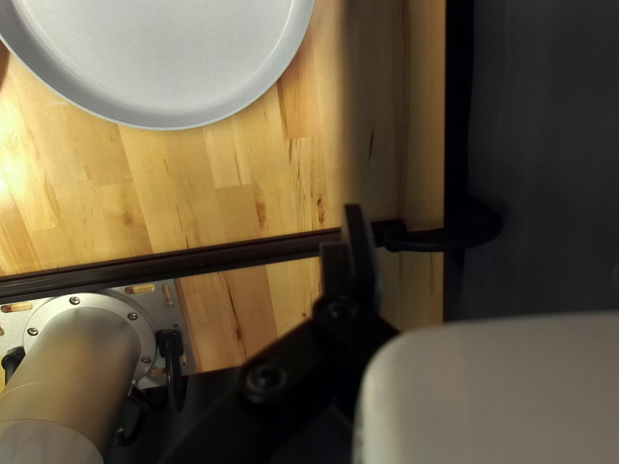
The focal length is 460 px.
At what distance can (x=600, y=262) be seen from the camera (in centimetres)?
37.6

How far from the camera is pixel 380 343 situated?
0.092 meters

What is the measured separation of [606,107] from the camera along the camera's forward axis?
34.5cm

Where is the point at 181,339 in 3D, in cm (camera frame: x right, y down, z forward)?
(-13.6, 11.3, 48.2)

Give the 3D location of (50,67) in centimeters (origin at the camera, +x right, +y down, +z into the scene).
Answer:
(-20.4, -13.0, 35.9)

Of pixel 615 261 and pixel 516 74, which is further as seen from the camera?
pixel 516 74

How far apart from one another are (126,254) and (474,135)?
1.278 feet

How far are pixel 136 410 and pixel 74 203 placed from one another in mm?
260

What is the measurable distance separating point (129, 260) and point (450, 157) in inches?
13.64

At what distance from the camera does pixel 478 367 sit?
70 millimetres

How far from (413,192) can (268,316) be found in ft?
0.656

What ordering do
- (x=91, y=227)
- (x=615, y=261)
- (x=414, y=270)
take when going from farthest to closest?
(x=414, y=270) > (x=91, y=227) > (x=615, y=261)

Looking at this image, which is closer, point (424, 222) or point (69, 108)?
point (69, 108)

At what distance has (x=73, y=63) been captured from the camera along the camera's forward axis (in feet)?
1.199

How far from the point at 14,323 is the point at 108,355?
125mm

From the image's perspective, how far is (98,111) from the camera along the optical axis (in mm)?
367

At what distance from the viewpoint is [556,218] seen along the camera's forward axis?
415 mm

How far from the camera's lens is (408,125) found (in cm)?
42.2

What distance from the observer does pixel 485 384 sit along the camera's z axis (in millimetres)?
68

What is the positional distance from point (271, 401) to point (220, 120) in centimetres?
34.6

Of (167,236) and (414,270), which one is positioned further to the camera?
(414,270)

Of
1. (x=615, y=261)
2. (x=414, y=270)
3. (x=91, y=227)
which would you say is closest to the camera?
(x=615, y=261)

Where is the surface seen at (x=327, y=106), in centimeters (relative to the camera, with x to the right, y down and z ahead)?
(1.6, -11.3, 40.9)
